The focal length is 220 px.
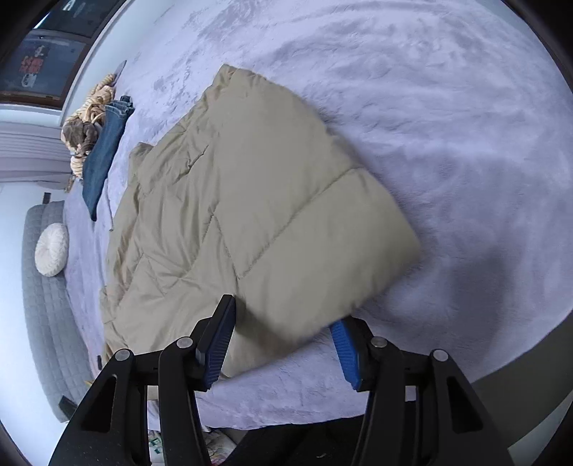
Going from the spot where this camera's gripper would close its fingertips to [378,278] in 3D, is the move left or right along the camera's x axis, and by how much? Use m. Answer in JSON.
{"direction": "right", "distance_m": 0.046}

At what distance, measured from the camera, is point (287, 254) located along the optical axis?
0.12m

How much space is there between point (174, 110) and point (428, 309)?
0.46m

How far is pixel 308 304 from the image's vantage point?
0.11 m

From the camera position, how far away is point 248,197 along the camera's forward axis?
150 mm

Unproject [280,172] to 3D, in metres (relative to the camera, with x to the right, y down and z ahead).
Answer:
(0.000, -0.046, 0.135)

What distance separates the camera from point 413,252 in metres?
0.10

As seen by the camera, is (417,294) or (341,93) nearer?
(417,294)

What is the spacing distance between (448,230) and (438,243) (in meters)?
0.01

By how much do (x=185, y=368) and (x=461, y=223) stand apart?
0.581ft

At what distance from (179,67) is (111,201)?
1.363 ft

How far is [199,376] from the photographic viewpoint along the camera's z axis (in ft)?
0.21

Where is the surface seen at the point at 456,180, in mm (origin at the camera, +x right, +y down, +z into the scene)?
(124, -46, 116)

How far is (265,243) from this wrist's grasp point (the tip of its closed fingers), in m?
0.04

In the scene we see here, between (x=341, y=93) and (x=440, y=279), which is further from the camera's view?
(x=341, y=93)

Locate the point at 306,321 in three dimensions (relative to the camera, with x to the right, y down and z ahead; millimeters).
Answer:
(13, 39, 110)

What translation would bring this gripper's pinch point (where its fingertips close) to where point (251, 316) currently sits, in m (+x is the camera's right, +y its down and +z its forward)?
(-0.019, 0.007, 0.000)

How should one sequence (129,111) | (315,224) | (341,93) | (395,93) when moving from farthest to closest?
(129,111)
(341,93)
(395,93)
(315,224)

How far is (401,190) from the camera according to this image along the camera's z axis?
140 mm

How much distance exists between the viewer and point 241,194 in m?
0.15

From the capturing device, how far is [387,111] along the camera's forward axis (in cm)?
14.5

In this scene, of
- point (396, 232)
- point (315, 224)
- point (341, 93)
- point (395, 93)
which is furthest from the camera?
point (341, 93)

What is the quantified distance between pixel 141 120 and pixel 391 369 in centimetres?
62.6

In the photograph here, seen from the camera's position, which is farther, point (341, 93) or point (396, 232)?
point (341, 93)

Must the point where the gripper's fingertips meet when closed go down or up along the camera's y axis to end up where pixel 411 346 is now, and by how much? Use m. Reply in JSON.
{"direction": "down", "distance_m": 0.040}

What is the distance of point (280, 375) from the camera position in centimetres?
18.2

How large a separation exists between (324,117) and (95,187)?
2.645 feet
